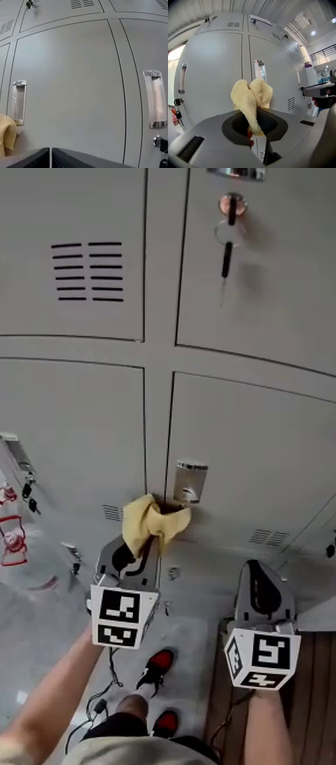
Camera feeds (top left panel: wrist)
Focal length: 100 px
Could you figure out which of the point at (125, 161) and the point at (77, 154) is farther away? When the point at (125, 161) and the point at (77, 154) are compared by camera distance, the farther is the point at (125, 161).
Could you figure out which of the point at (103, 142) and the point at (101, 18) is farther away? When the point at (103, 142) and the point at (101, 18) are compared by camera distance, the farther is the point at (101, 18).
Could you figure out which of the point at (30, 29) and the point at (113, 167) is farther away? When the point at (30, 29) and the point at (113, 167) are compared by camera distance, the farther is the point at (30, 29).
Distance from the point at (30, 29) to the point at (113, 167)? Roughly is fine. In the real scene, the point at (113, 167) and the point at (30, 29) are separated by 14 in, point to point.
